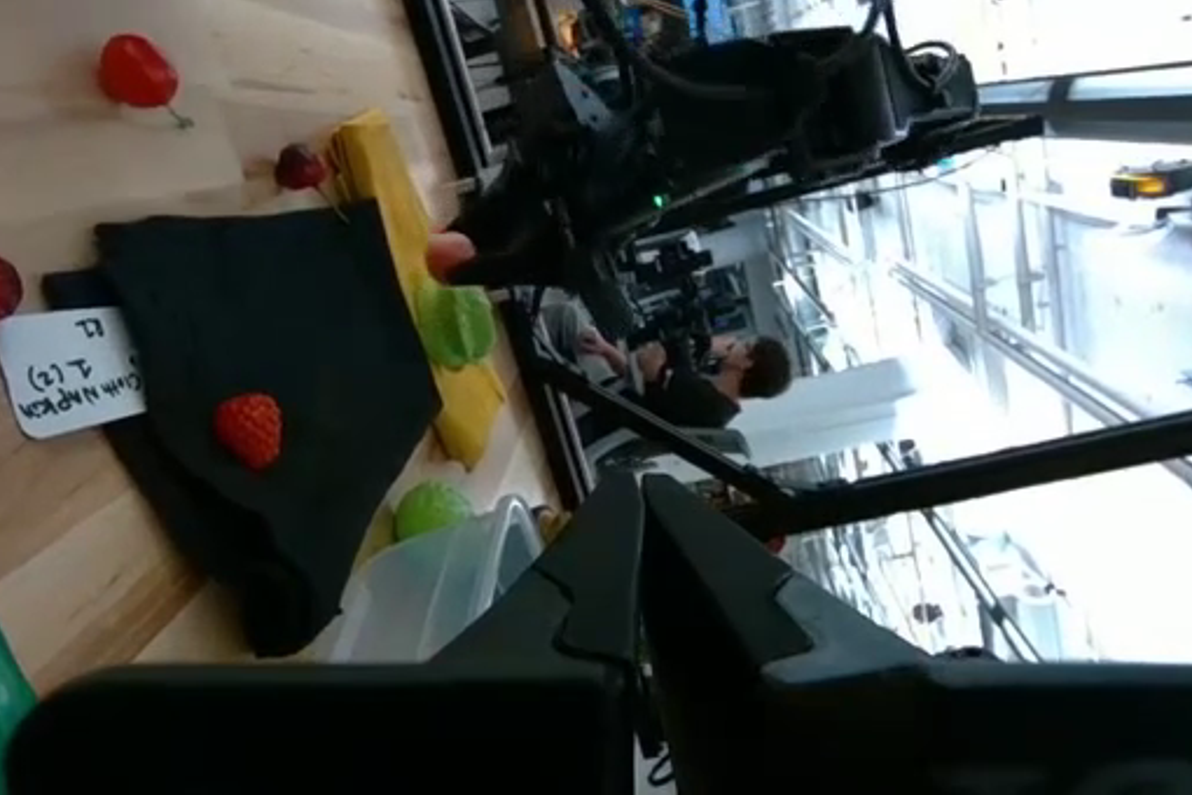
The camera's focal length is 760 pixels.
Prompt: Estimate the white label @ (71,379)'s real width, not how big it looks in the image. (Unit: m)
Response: Around 0.040 metres across.

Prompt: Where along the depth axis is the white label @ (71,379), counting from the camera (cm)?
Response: Around 22.5 centimetres.

